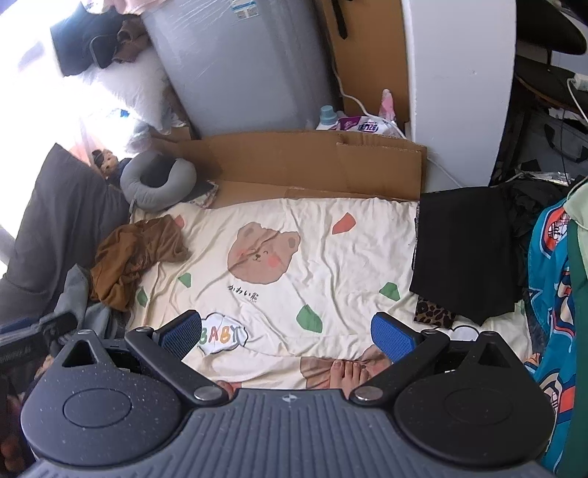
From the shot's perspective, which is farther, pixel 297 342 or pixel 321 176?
pixel 321 176

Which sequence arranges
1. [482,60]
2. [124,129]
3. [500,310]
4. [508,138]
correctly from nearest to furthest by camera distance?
[482,60] → [500,310] → [508,138] → [124,129]

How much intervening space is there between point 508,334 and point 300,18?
940 mm

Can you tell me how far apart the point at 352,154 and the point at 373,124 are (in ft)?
0.364

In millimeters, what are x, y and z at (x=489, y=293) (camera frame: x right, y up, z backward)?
(461, -105, -502)

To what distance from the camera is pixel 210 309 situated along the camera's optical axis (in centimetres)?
73.0

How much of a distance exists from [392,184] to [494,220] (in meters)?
0.319

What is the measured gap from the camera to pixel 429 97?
50.4 cm

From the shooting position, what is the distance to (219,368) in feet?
2.050

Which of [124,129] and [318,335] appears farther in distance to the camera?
[124,129]

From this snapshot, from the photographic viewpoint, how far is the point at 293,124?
0.735 meters

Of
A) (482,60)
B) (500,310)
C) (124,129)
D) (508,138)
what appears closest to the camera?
(482,60)

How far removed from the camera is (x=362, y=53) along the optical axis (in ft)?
2.131

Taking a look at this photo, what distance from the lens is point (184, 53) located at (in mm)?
608

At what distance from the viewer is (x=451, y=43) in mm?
366

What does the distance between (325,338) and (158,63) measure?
3.196 ft

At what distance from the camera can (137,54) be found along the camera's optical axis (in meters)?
0.618

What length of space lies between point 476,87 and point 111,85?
108.9 cm

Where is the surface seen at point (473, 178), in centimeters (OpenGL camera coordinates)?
(52.4, 19.8, -63.1)

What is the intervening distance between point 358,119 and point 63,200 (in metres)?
0.992

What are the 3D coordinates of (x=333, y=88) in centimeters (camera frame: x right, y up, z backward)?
(14.1, 53.4, -78.7)

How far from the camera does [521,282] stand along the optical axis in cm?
49.3

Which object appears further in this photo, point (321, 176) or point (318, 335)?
point (321, 176)
